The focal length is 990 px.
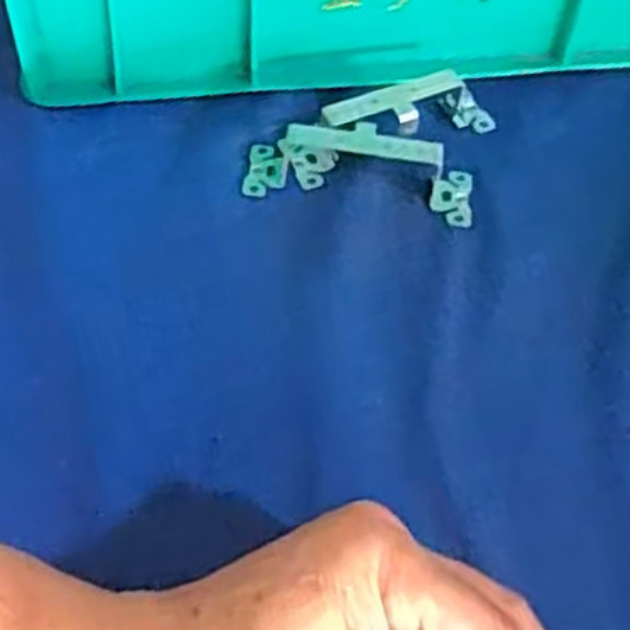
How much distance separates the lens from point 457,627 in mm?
289

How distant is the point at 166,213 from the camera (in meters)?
0.463

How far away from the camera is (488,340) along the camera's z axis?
434 mm

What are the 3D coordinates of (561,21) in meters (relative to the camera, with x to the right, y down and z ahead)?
(0.122, -0.147, 0.490)

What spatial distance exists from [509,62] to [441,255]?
0.121 metres

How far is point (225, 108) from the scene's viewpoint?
1.591 ft

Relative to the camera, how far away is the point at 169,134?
0.480 m

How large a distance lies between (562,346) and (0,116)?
0.962 ft

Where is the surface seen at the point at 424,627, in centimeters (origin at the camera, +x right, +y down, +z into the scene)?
(2.8, 8.2, 28.8)

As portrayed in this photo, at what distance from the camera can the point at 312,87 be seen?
1.638 feet

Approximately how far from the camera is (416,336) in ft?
1.417

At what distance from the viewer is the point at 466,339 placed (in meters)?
0.433

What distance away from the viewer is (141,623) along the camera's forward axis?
29.3 centimetres

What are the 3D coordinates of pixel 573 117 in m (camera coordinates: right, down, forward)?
(0.129, -0.100, 0.501)

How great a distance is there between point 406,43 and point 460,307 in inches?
5.52
